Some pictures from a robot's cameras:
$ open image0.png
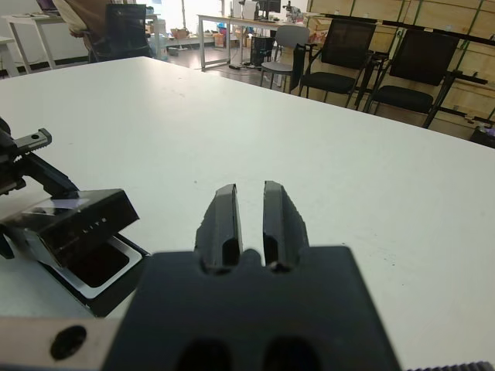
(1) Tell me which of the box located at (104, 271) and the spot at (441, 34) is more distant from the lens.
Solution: the spot at (441, 34)
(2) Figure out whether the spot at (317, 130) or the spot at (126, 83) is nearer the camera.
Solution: the spot at (317, 130)
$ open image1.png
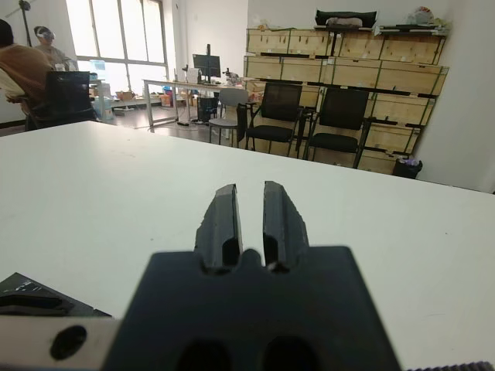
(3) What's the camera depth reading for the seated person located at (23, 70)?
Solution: 1.727 meters
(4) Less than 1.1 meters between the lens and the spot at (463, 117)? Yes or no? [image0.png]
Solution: no
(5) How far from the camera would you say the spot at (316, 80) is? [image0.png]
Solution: 2.080 meters
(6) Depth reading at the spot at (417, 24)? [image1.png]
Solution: 2.112 meters
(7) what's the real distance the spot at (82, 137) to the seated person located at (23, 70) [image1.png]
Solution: 1.902 meters
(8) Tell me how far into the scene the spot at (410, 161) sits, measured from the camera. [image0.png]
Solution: 0.369 meters
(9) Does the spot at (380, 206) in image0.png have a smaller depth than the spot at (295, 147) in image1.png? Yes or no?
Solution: yes
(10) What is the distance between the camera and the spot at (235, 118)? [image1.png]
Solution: 2.575 meters
